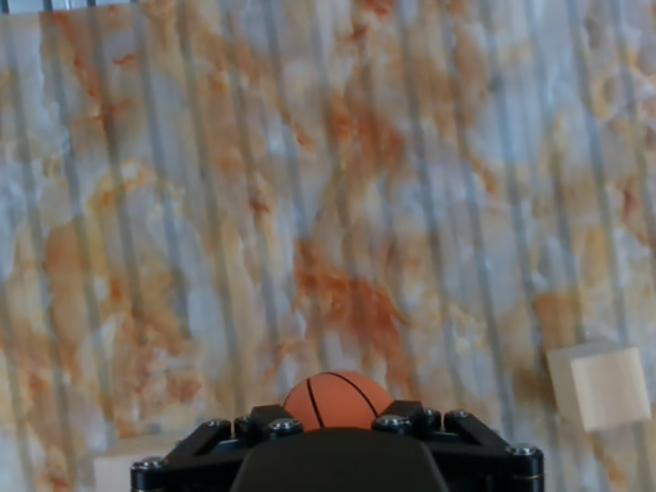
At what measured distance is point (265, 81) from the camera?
57.7 cm

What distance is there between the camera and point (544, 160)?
57.4 centimetres

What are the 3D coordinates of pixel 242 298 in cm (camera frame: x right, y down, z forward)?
(-7.9, 4.9, 57.4)

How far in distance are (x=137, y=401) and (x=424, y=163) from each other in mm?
344

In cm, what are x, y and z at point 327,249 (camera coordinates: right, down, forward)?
(-0.1, 0.3, 57.4)

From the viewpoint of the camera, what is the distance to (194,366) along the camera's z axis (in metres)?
0.572

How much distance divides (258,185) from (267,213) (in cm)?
2.8

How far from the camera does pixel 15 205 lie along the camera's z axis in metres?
0.576

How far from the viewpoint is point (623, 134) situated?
1.883 feet

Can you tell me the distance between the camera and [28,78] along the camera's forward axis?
1.896 feet

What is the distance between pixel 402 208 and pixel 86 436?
1.176ft

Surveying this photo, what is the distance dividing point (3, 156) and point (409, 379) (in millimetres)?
426

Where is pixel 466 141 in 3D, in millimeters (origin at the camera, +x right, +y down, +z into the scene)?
(129, -97, 575)

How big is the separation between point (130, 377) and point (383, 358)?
0.234 m

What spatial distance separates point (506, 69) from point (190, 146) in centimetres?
30.2

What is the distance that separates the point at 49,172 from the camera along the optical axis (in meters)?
0.576

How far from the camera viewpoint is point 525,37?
0.576 metres

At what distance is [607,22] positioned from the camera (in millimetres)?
576
